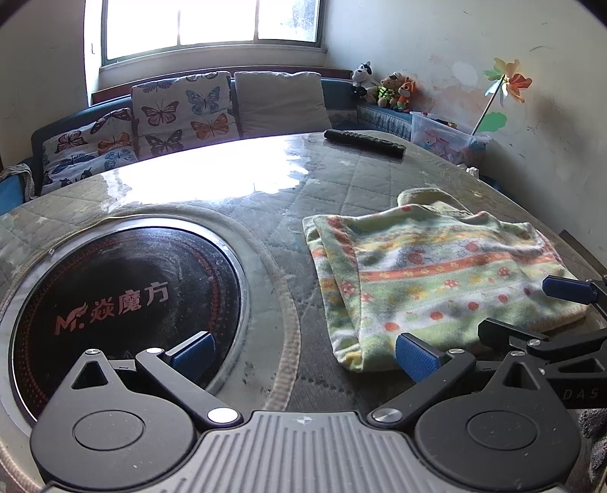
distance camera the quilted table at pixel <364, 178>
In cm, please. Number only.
38.0

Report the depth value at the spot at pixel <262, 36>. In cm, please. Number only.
192.8

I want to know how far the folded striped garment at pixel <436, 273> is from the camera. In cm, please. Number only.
20.5

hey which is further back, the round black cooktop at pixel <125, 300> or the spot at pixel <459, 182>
spot at pixel <459, 182>

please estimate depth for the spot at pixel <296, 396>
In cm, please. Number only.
14.6

